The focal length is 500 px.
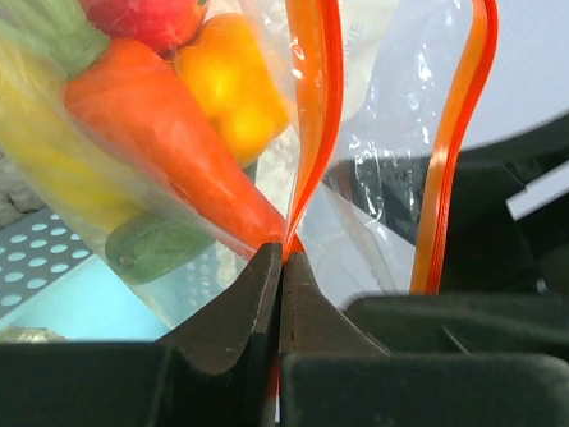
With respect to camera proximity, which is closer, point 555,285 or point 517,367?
point 517,367

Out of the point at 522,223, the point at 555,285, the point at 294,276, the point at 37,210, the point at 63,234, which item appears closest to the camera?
the point at 294,276

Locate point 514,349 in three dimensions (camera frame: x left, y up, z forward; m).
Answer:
(-0.077, -0.046, 0.166)

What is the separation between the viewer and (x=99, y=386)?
1.31 inches

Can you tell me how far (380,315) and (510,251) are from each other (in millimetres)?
97

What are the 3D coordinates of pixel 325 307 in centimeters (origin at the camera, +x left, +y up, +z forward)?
(-0.8, -1.8, 9.8)

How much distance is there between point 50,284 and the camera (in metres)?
0.26

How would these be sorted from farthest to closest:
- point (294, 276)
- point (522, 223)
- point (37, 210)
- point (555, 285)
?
point (37, 210) → point (522, 223) → point (555, 285) → point (294, 276)

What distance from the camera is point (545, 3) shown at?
26.59 inches

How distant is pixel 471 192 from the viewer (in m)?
0.23

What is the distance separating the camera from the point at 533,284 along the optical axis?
21.4cm

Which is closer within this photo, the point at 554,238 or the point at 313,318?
the point at 313,318

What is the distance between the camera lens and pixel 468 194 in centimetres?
23.0

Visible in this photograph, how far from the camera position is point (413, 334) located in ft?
0.55

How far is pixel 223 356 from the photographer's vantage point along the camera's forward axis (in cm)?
7.2

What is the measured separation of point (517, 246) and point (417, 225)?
0.151 feet

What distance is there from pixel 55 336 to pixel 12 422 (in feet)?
0.91

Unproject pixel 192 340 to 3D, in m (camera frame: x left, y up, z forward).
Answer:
(0.014, -0.020, 0.080)

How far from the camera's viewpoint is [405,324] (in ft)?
0.54

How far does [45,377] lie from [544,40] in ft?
2.68

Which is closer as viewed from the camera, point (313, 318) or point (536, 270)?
point (313, 318)

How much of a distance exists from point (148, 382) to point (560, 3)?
812 millimetres

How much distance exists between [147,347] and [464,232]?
0.765 feet
